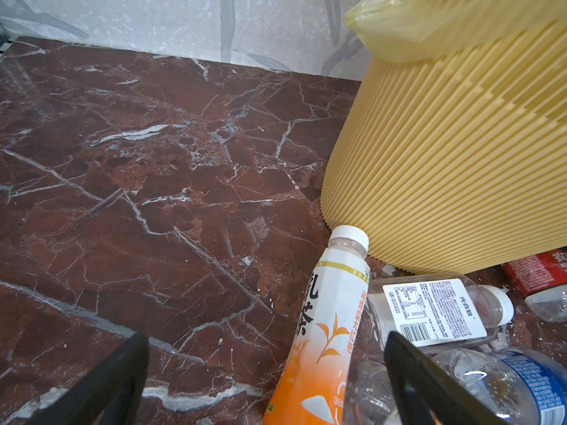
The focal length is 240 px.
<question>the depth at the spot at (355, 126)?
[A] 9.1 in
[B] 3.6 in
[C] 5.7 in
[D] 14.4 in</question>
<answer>[A] 9.1 in</answer>
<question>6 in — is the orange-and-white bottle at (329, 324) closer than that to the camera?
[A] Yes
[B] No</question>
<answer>[B] No</answer>
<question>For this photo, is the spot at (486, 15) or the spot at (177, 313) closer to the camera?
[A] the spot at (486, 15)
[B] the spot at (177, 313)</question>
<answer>[A] the spot at (486, 15)</answer>
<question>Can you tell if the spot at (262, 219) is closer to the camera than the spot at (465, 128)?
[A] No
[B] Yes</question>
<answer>[A] No</answer>
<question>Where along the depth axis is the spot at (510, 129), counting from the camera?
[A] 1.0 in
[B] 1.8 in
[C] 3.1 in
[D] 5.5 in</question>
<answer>[D] 5.5 in</answer>
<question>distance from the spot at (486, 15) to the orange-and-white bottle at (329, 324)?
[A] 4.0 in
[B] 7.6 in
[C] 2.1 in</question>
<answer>[B] 7.6 in</answer>
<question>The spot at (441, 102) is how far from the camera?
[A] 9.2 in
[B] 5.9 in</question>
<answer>[B] 5.9 in</answer>
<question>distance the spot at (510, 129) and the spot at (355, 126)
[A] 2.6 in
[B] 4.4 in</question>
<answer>[B] 4.4 in</answer>
